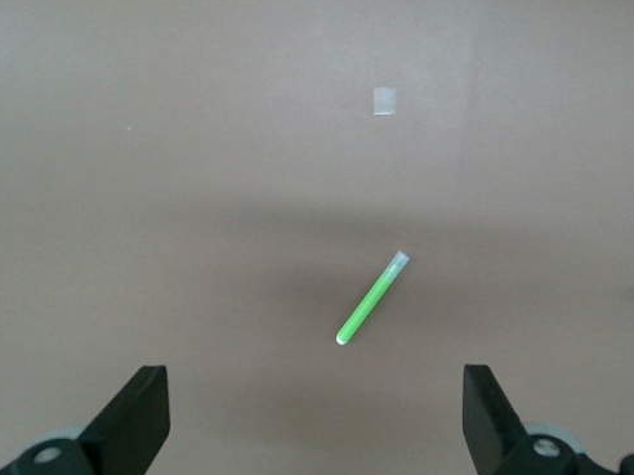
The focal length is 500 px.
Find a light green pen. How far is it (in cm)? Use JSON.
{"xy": [376, 291], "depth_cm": 58.4}
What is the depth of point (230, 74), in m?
0.57
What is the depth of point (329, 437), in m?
0.62
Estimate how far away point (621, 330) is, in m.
0.57
